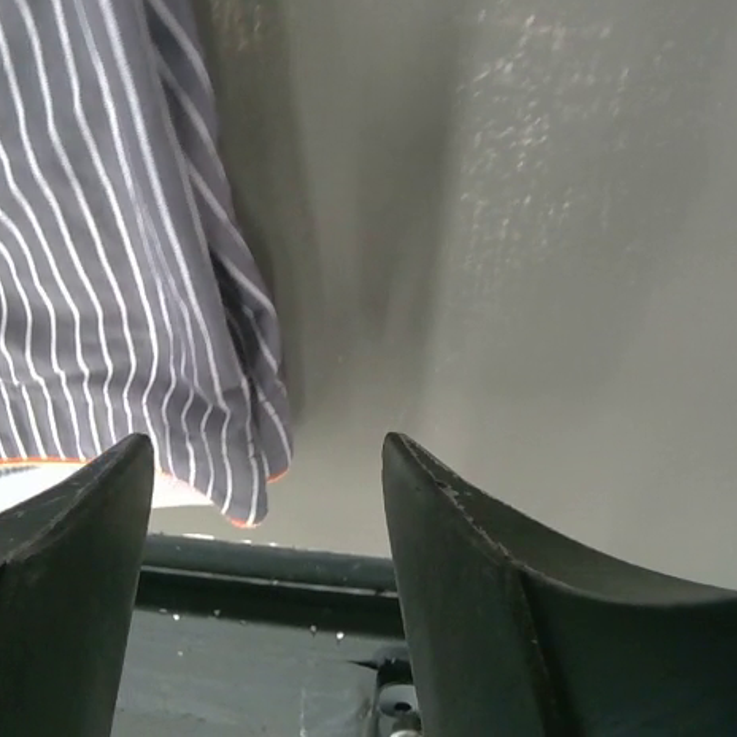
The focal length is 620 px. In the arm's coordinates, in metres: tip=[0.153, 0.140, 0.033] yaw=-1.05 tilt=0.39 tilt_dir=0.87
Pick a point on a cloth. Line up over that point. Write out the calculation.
Cloth: pixel (19, 285)
Where the gripper would land: (280, 392)
Gap right in the picture ~ -0.069 m
Gap up in the picture ~ 0.027 m
Picture right, in the arm's axes = (cos(yaw), sin(yaw)) = (cos(-1.05), sin(-1.05)) = (0.498, -0.867)
Picture up, in the arm's axes = (-sin(yaw), cos(yaw)) = (0.867, 0.498)
Move = gap right * picture right + gap up * picture up = -0.069 * (0.498, -0.867) + 0.027 * (0.867, 0.498) = (-0.011, 0.073) m
Target = tip + move = (0.153, 0.140) + (-0.011, 0.073) = (0.142, 0.213) m
Length of the move = sqrt((-0.011)**2 + 0.073**2) = 0.074 m
Lined up to begin with (within 0.02 m)? 0.074 >= 0.02, so no
